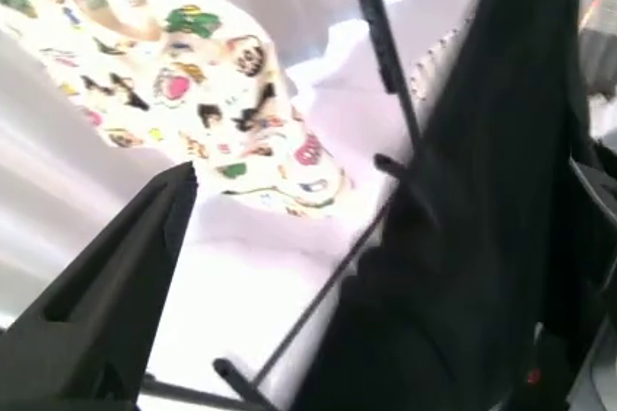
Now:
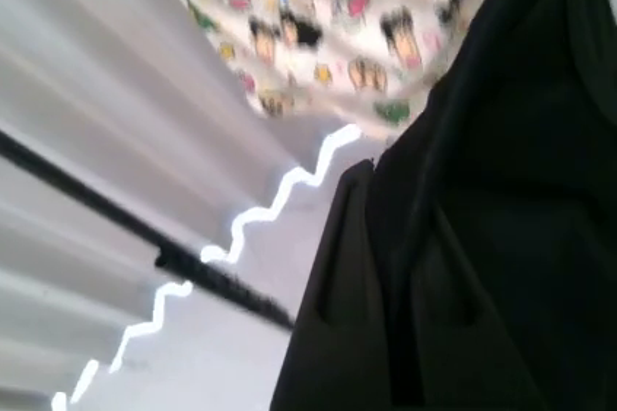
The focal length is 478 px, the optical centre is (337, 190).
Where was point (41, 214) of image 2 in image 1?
out of view
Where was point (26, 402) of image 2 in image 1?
out of view
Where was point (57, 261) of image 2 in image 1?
out of view
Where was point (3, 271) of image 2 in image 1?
out of view
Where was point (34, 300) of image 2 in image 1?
out of view
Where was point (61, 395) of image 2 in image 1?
out of view
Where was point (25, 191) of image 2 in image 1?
out of view
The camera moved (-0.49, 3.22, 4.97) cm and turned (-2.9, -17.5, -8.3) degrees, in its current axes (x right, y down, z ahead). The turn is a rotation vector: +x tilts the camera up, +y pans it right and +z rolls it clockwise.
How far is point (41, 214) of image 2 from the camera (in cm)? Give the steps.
Match in image 1: out of view, so can't triangulate
Estimated depth ≈ 116.8 cm
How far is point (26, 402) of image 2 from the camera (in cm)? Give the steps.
Match in image 1: out of view, so can't triangulate
Estimated depth ≈ 145.2 cm
